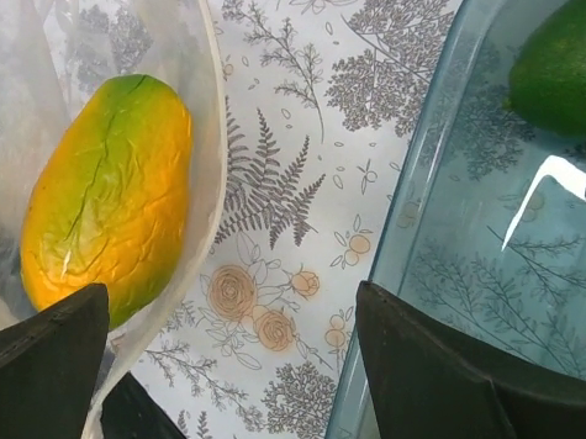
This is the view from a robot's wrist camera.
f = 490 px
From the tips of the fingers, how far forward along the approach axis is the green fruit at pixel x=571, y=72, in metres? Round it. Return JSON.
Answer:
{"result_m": 0.09}
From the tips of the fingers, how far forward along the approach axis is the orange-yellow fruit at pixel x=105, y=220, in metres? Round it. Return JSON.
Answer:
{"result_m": 0.03}
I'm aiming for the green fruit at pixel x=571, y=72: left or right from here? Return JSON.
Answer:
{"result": "right"}
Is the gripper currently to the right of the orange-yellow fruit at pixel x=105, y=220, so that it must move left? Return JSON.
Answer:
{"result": true}
